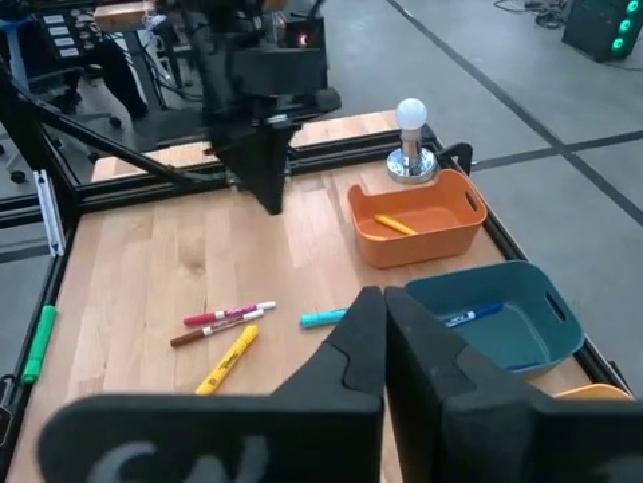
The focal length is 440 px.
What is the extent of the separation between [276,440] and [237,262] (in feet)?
2.289

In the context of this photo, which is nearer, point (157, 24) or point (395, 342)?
point (395, 342)

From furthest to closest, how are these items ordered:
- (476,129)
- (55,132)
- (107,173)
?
(476,129), (107,173), (55,132)

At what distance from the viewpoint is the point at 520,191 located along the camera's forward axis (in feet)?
6.693

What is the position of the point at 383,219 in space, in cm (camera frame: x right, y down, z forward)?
(10.9, -3.9, 75.0)

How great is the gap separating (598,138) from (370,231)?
220.3cm

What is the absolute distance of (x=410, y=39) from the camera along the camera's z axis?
345.8cm

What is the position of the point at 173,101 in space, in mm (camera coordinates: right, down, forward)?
(-802, -762, 2358)

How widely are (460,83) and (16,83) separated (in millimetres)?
2731

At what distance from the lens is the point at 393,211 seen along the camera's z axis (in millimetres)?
759

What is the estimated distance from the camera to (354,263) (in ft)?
2.290

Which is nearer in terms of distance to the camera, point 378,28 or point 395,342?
point 395,342

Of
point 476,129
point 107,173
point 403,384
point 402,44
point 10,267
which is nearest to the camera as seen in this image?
point 403,384

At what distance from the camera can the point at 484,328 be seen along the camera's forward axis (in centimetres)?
58.8

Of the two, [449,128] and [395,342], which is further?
[449,128]

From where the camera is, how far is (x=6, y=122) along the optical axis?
0.687 meters

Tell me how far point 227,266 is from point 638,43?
379.4 centimetres

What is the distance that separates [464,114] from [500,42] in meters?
1.227

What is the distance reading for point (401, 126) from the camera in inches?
30.96

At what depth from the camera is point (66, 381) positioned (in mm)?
583

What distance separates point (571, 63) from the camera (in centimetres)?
298.3

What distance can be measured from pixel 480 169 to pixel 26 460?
6.978 feet

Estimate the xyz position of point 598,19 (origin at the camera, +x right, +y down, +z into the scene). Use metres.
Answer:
(1.925, -1.541, 2.884)
